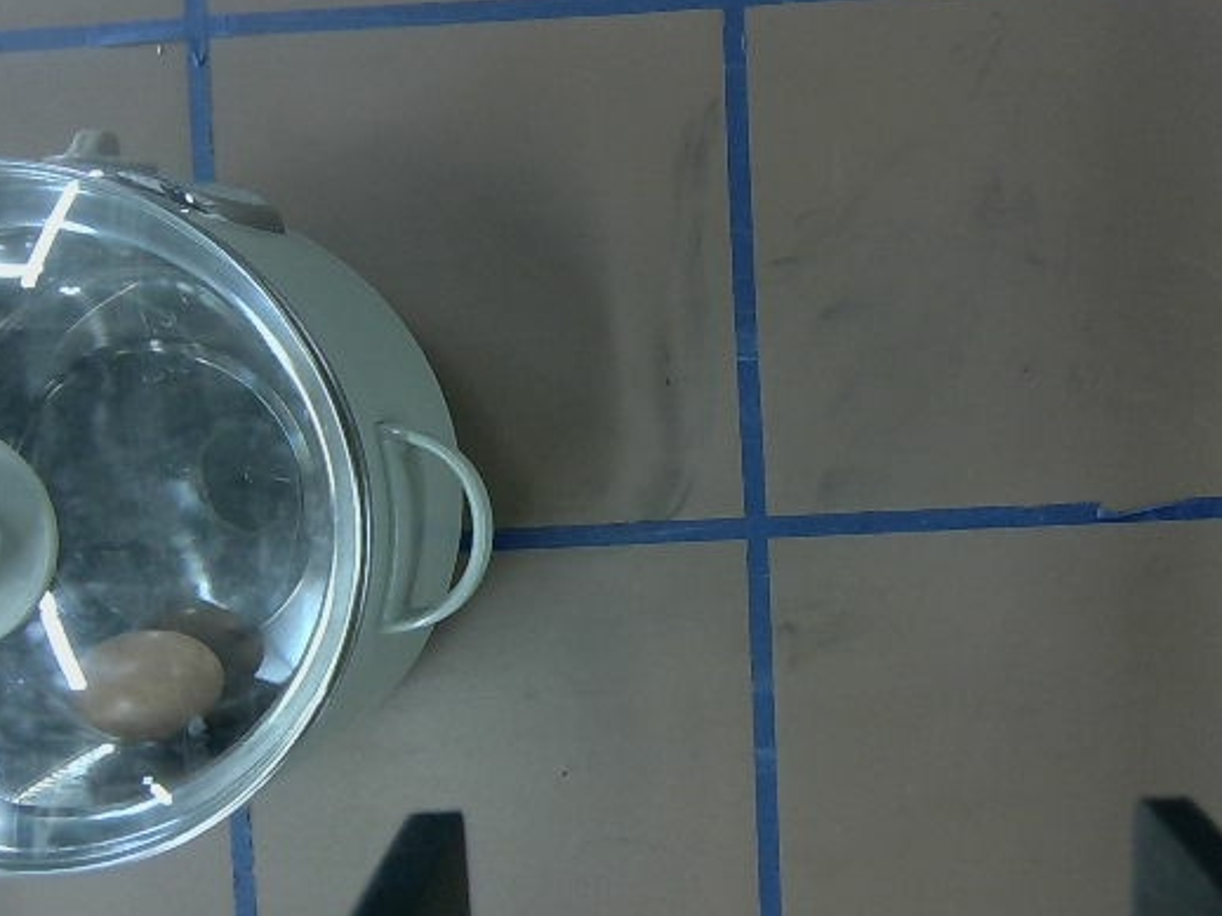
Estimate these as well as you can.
The small tan-brown oval egg @ column 151, row 679 less wide than 4 cm? Yes or no?
no

